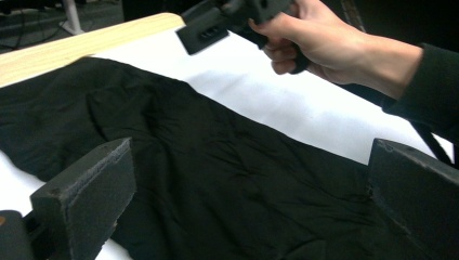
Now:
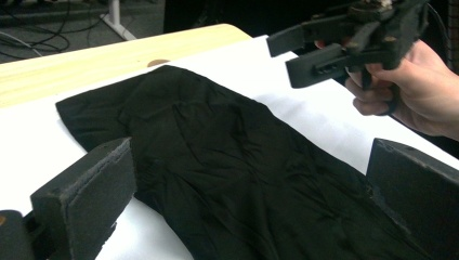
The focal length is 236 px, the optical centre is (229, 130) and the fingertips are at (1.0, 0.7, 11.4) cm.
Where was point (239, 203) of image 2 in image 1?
[143, 170]
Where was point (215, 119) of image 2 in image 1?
[130, 101]
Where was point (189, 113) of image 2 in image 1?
[103, 98]
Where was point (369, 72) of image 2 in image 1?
[255, 31]
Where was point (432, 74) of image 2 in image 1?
[315, 25]
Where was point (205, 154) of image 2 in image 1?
[113, 133]
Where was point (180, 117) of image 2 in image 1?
[94, 103]
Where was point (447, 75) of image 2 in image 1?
[333, 25]
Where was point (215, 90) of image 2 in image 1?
[132, 74]
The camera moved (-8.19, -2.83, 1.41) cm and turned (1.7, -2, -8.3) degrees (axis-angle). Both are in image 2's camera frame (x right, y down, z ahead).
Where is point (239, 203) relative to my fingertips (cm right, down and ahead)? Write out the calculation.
Match in image 1: (143, 170)
Lens distortion: small
Corrected for the turn = (143, 170) rotated by (-1.7, 2, 8.3) degrees = (147, 164)
Parallax in x = 147 - 239 = -92 px
Pixels from centre = 147 - 229 = -82 px
Depth = (focal length × move right - pixels from centre × move ahead) / parallax = (236 × (-8.19) - (-82) × 1.41) / (-92) = (-1932.84 - (-115.62)) / (-92) = -1817.22 / (-92) = 19.8 cm
Right of the camera = (x - centre x) × depth / focal length = (239 - 229) × 19.8 / 236 = 0.8 cm
Down from the camera = (y - centre y) × depth / focal length = (203 - 130) × 19.8 / 236 = 6.1 cm
From the fingertips = (right, down, depth) - fingertips = (0.8, 6.1, 19.8) - (1.0, 0.7, 11.4) = (-0.2, 5.4, 8.4) cm
Would the fingertips close on that exact spot? no
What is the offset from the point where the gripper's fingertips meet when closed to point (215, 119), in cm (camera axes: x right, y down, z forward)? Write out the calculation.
Match in image 1: (130, 101)
Lens distortion: small
Corrected for the turn = (130, 101) rotated by (-1.7, 2, 8.3) degrees = (144, 95)
Parallax in x = 144 - 215 = -71 px
Pixels from centre = 144 - 229 = -85 px
Depth = (focal length × move right - pixels from centre × move ahead) / parallax = (236 × (-8.19) - (-85) × 1.41) / (-71) = (-1932.84 - (-119.85)) / (-71) = -1812.99 / (-71) = 25.5 cm
Right of the camera = (x - centre x) × depth / focal length = (215 - 229) × 25.5 / 236 = -1.5 cm
Down from the camera = (y - centre y) × depth / focal length = (119 - 130) × 25.5 / 236 = -1.2 cm
From the fingertips = (right, down, depth) - fingertips = (-1.5, -1.2, 25.5) - (1.0, 0.7, 11.4) = (-2.5, -1.9, 14.1) cm
Would the fingertips close on that exact spot? no
